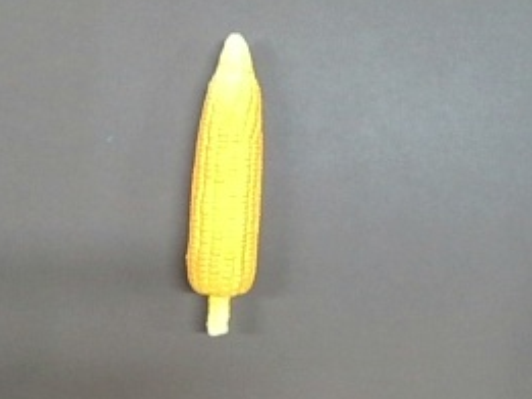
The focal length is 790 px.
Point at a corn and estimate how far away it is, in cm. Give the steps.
Location: (231, 135)
Edges: (216, 335), (238, 34)
Size in pixels = √((238 - 216)² + (335 - 34)²) = 302 px
Real size ≈ 21.2 cm
Distance = focal length · real size / size in pixels = 790 · 21.2 / 302 = 55.5 cm
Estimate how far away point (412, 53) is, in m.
0.557
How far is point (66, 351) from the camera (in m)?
0.598
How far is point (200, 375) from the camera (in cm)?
59.8
